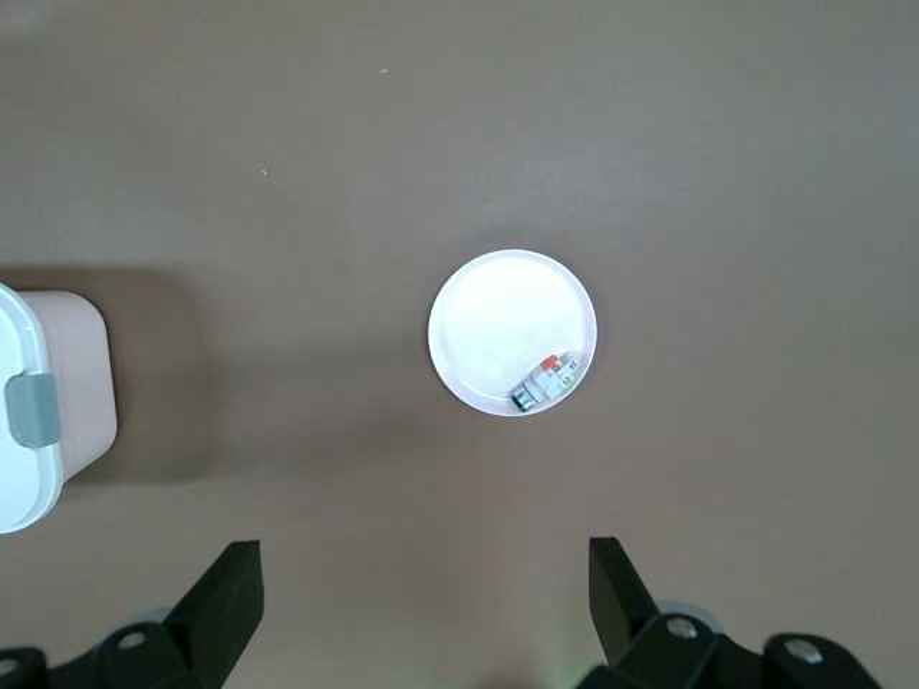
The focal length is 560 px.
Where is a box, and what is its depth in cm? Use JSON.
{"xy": [36, 416], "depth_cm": 48.6}
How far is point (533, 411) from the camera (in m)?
0.616
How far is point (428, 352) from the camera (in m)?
0.631
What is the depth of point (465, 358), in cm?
62.8
